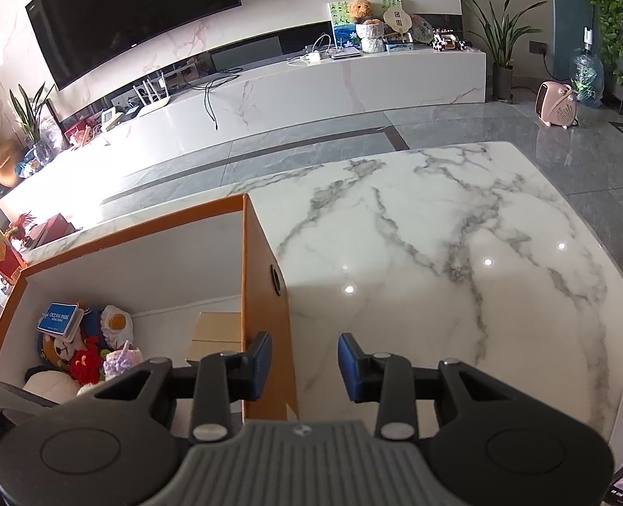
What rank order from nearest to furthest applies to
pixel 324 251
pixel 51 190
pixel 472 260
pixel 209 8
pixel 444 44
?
pixel 472 260 < pixel 324 251 < pixel 209 8 < pixel 444 44 < pixel 51 190

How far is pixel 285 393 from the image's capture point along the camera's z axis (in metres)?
0.197

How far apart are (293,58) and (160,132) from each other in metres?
0.812

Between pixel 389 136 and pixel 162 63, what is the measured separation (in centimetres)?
129.7

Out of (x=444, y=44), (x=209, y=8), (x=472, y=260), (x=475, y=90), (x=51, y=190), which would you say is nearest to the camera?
(x=472, y=260)

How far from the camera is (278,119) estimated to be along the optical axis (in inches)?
60.05

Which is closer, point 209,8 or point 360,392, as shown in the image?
point 360,392

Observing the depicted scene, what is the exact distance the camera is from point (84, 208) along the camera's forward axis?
1.534 metres

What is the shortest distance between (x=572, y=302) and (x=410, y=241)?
0.623 ft

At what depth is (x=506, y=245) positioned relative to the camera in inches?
11.78

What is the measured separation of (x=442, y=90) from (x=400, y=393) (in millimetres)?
1764

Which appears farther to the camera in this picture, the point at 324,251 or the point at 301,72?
the point at 301,72

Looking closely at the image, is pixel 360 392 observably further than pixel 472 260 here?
No

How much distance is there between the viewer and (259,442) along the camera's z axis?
5.2 cm

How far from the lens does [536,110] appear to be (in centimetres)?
126.7

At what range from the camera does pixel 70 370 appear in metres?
0.248

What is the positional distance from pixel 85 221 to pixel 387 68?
1.756 meters

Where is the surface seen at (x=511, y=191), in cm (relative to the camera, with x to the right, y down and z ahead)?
(26.2, -8.2, 35.5)

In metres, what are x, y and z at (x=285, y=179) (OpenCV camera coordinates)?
(-0.037, -0.106, 0.455)

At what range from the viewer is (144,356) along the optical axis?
0.283 meters

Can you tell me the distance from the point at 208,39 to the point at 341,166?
4.908ft

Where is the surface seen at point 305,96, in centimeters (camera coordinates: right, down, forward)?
(-2.4, -77.4, 144.6)

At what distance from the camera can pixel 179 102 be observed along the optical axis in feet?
4.543
